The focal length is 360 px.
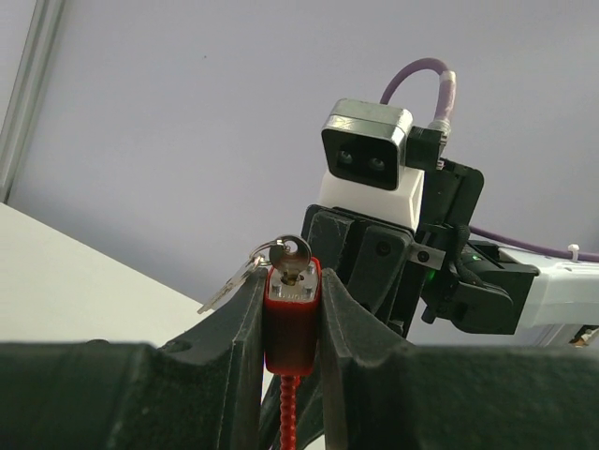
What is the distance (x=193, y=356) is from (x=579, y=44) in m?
0.709

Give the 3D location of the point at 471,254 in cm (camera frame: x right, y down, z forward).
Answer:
(13.8, 2.0, 29.6)

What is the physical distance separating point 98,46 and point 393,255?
65.4 cm

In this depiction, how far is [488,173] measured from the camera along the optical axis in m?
0.603

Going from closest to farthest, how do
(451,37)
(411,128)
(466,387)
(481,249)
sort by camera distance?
(466,387) → (411,128) → (481,249) → (451,37)

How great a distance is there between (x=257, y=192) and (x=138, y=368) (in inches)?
24.54

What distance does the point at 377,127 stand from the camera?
0.175 metres

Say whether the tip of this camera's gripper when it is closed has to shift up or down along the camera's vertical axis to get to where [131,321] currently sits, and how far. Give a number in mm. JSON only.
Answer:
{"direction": "down", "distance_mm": 113}

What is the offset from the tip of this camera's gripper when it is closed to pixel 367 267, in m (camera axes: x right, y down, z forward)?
(0.037, 0.000, 0.033)

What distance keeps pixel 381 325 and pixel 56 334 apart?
48.5cm

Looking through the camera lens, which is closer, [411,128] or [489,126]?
[411,128]

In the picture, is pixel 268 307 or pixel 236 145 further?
pixel 236 145

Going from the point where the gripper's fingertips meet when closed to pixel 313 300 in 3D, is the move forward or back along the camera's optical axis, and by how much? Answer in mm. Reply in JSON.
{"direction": "back", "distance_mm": 33}

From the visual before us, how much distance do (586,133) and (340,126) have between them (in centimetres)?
60.0

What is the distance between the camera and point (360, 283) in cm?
18.2

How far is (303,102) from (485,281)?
43.6 centimetres

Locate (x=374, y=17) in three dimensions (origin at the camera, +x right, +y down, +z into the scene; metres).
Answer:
(0.113, -0.327, 0.557)

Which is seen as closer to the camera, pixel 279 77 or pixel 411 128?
pixel 411 128

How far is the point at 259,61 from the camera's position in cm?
59.2

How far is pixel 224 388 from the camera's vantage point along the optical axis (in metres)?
0.062

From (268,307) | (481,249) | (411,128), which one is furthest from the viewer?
(481,249)

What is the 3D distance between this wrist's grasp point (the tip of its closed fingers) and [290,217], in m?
0.512

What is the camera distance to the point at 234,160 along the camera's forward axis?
63.9 cm

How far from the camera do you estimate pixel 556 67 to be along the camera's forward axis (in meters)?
0.550

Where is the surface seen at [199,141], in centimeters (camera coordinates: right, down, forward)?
(-17.8, -15.5, 63.4)

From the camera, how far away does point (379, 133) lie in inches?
6.84

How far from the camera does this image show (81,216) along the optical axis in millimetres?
680
